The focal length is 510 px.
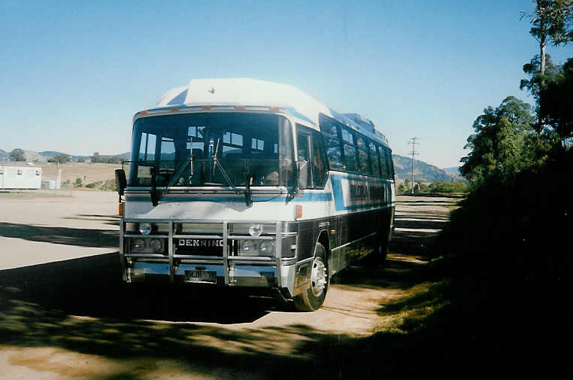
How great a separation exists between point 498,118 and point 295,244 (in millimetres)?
56111

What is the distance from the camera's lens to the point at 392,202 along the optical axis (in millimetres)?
15118

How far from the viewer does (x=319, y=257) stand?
26.3 ft

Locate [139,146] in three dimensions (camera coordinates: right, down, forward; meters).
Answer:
(-2.06, -0.61, 7.24)

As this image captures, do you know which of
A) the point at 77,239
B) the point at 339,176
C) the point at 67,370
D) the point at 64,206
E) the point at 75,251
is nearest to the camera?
the point at 67,370

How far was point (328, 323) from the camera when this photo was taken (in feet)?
24.2

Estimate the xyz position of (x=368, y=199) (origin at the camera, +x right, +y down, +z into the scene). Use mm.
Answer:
(1845, 220, 11529)

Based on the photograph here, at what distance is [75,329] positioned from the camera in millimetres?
6716

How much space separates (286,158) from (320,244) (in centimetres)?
178

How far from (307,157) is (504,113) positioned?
55445 mm

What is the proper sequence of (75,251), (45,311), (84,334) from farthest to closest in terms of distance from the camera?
(75,251), (45,311), (84,334)

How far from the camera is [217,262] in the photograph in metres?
6.63

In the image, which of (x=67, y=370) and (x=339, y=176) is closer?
(x=67, y=370)

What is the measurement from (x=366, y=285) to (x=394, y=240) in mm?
9131

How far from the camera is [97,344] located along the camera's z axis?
6.10 metres

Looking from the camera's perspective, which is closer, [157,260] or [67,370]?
[67,370]

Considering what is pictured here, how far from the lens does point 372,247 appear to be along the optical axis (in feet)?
40.6

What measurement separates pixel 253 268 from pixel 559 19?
837 cm

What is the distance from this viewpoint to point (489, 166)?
2997 centimetres

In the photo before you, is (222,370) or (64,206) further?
(64,206)

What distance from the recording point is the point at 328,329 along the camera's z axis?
7029mm

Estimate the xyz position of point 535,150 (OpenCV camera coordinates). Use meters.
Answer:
(6.76, -1.09, 13.76)

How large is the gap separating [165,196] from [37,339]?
2304 mm
